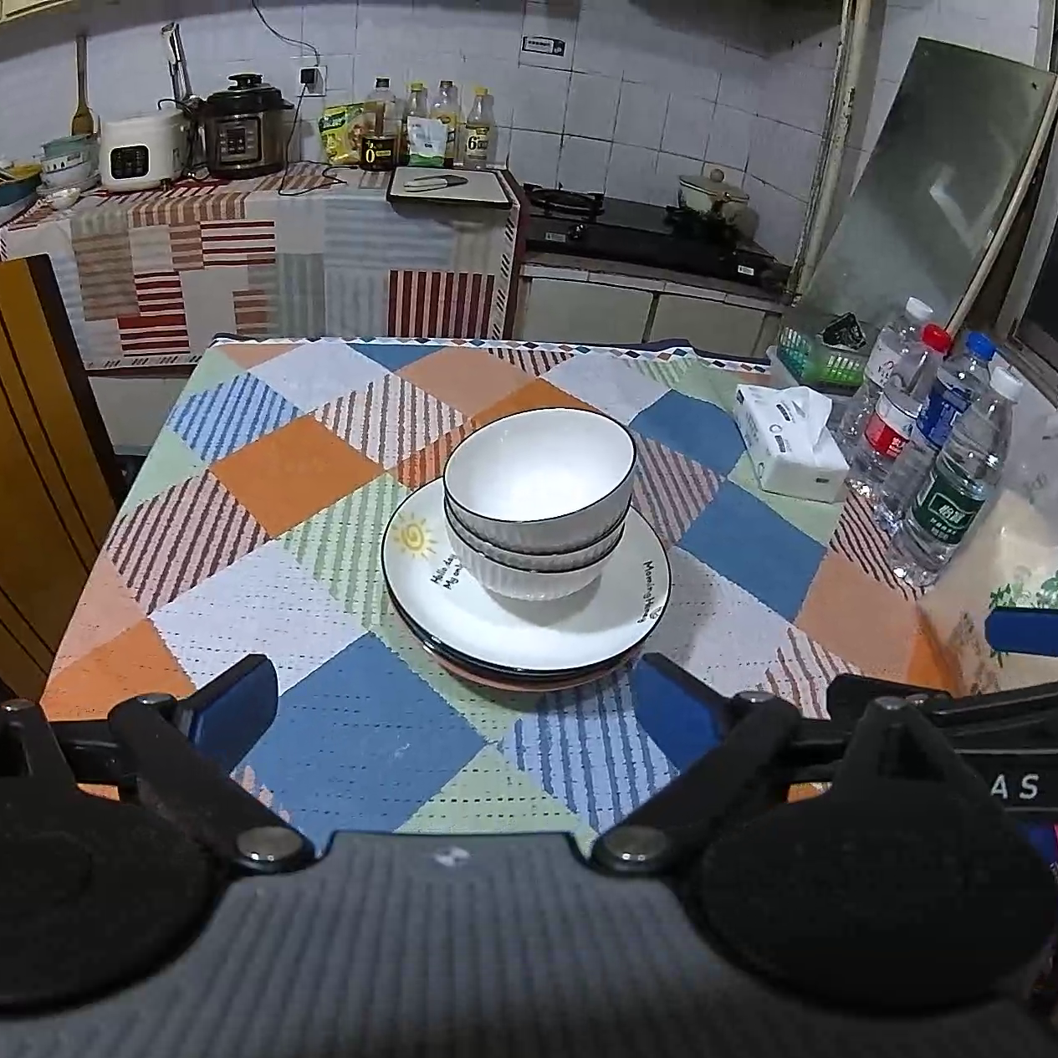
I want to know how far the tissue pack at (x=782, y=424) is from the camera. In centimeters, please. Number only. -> 58.4
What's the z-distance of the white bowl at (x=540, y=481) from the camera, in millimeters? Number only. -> 395
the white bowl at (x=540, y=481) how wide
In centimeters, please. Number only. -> 11.5
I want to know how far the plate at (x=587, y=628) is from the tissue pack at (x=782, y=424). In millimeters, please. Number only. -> 346
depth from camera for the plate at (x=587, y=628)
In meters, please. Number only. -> 0.425
